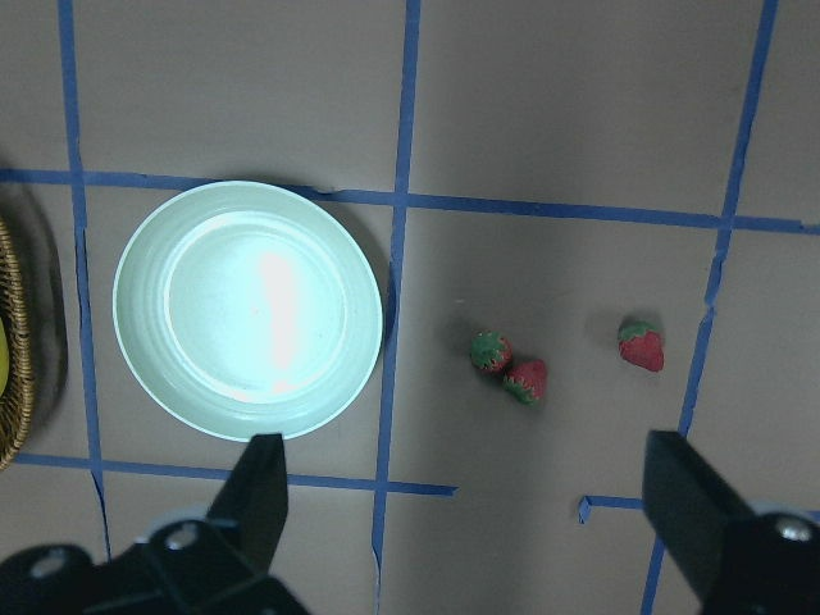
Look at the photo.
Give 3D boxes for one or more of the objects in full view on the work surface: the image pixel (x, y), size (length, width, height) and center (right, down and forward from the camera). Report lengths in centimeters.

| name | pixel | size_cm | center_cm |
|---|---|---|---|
| red strawberry | [639, 342] | [3.4, 2.8, 3.1] | [16.8, 2.6, 44.1] |
| red strawberry | [490, 351] | [2.8, 2.5, 3.1] | [6.0, 3.0, 44.6] |
| red strawberry | [527, 382] | [3.2, 2.5, 3.2] | [8.7, 5.4, 45.0] |

